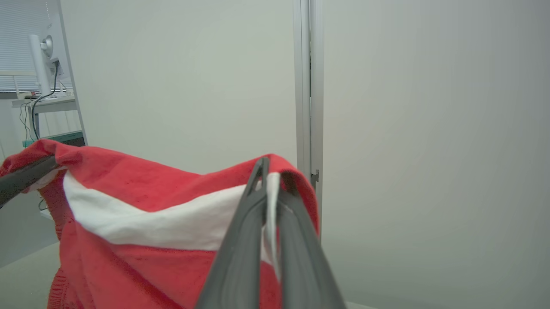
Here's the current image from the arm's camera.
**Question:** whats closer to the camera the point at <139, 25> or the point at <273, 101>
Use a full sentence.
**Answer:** Of the point at <139, 25> and the point at <273, 101>, the one in front from the camera's view is the point at <273, 101>.

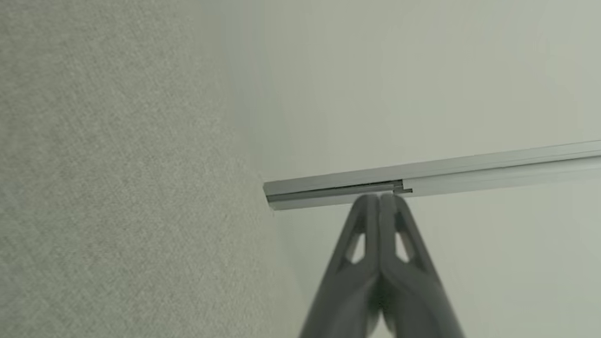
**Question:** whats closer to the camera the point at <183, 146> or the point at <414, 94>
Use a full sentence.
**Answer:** Of the point at <183, 146> and the point at <414, 94>, the one in front from the camera's view is the point at <183, 146>.

